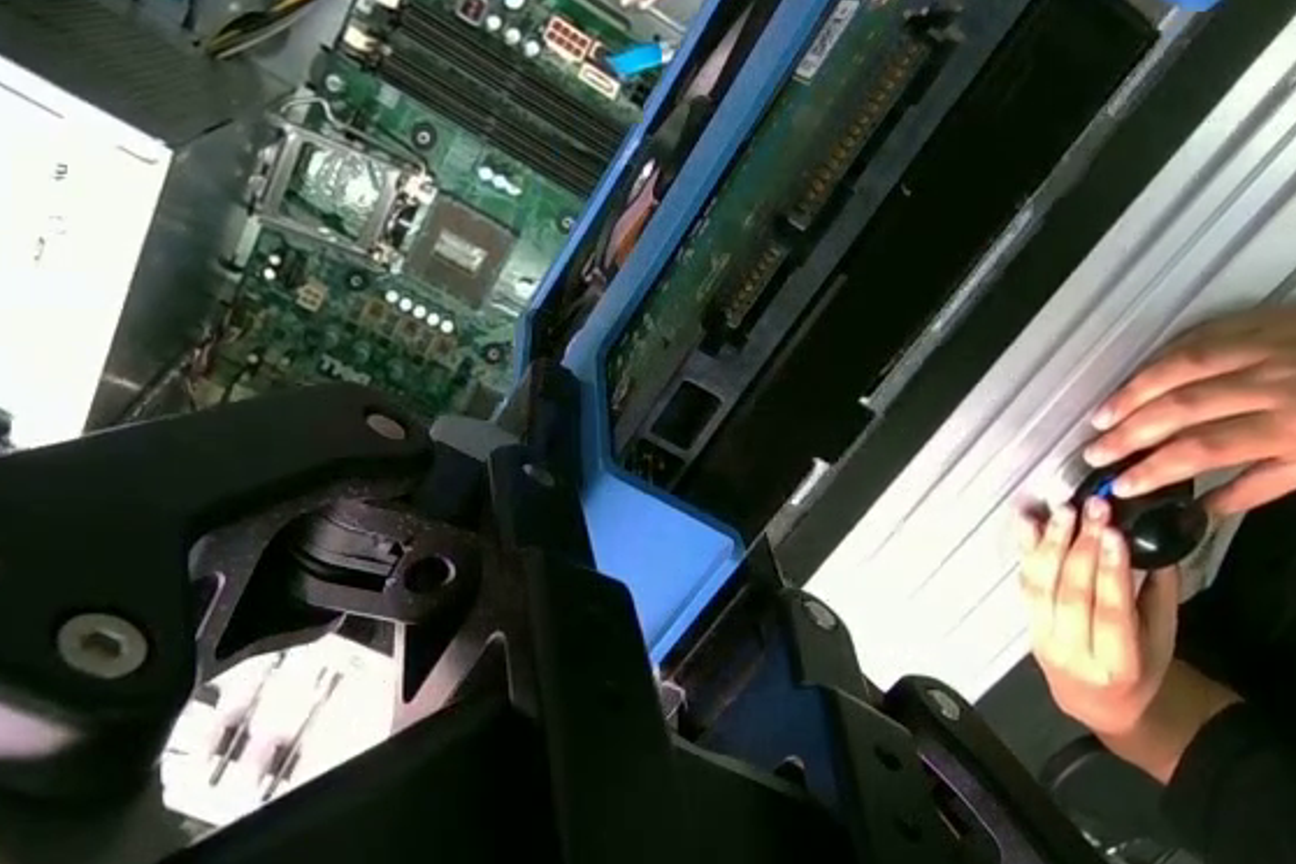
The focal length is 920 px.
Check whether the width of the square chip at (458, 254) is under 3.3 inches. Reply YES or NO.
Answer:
YES
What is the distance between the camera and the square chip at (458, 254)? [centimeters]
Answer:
It's 43.2 centimeters away.
